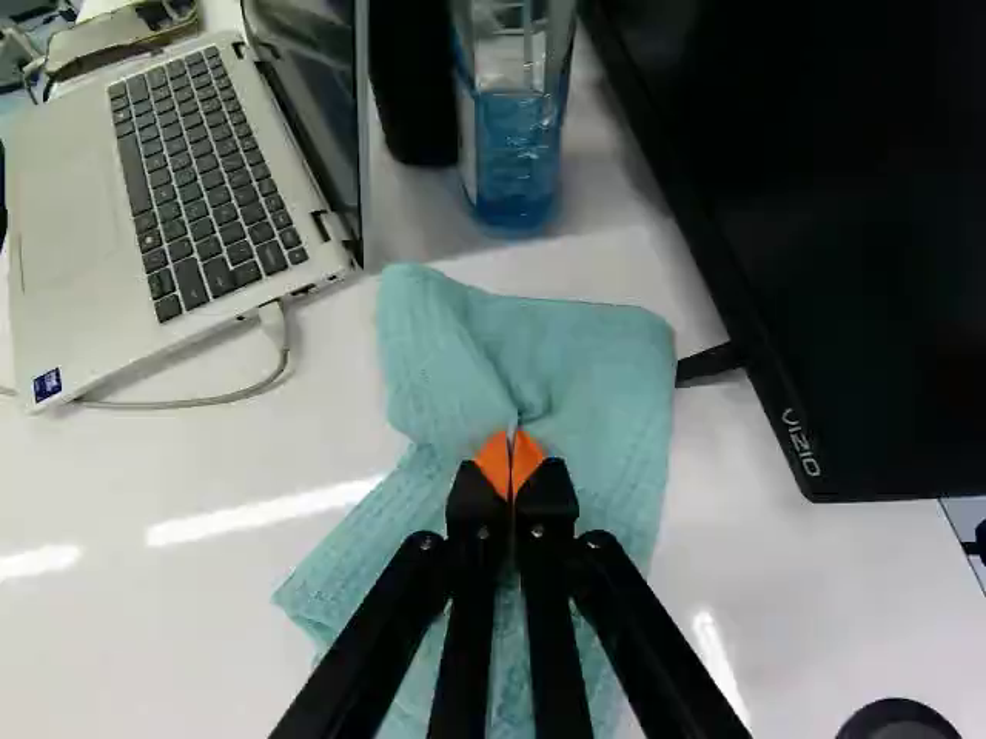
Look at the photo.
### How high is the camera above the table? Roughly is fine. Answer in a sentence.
The camera is 22 centimetres above the table.

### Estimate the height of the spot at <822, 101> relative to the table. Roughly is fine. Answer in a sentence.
The spot at <822, 101> is 14 centimetres above the table.

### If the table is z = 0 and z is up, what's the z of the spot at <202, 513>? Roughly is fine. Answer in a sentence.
Relative to the table, the height of the spot at <202, 513> is 0 centimetres.

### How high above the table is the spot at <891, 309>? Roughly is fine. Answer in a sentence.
The spot at <891, 309> is 12 centimetres above the table.

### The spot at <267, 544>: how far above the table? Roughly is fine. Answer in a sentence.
Measured up from the table, the spot at <267, 544> is at 0 centimetres.

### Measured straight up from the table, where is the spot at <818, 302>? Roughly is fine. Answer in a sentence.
The spot at <818, 302> is 9 centimetres above the table.

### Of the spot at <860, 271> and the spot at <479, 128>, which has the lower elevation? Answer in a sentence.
Of the spot at <860, 271> and the spot at <479, 128>, the spot at <479, 128> is lower.

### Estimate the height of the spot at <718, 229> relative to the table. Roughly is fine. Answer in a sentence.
The spot at <718, 229> is 7 centimetres above the table.

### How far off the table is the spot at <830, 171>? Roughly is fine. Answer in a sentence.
Measured up from the table, the spot at <830, 171> is at 12 centimetres.

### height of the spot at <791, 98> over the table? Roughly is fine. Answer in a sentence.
The spot at <791, 98> is 13 centimetres above the table.

